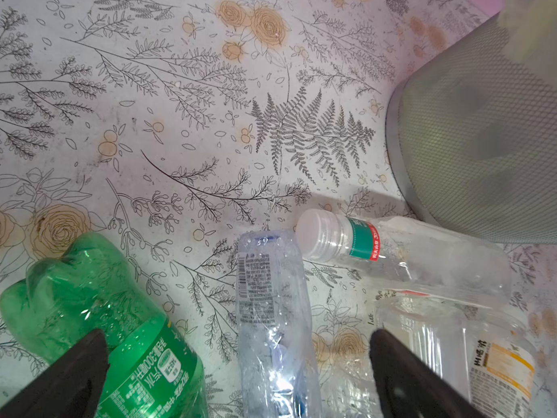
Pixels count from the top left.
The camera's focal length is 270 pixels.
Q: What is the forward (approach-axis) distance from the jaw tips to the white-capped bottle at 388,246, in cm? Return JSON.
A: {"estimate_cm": 11.6}
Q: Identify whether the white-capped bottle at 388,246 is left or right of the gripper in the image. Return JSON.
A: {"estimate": "right"}
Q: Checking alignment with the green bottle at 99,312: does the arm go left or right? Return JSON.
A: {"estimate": "left"}
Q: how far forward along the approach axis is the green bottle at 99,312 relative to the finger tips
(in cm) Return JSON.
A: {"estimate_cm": 3.7}
